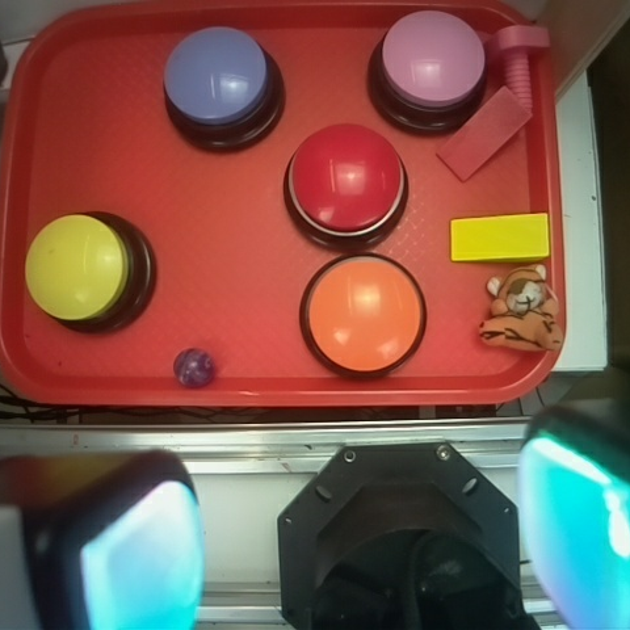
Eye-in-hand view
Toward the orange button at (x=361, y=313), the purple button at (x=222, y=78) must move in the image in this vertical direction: down.
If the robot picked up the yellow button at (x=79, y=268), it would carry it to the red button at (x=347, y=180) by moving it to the right in the frame.
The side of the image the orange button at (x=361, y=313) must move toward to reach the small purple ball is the left.
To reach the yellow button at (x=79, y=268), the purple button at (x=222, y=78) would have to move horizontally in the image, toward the left.
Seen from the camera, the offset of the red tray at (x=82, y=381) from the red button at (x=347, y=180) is 8 inches left, 5 inches down and 1 inch forward.
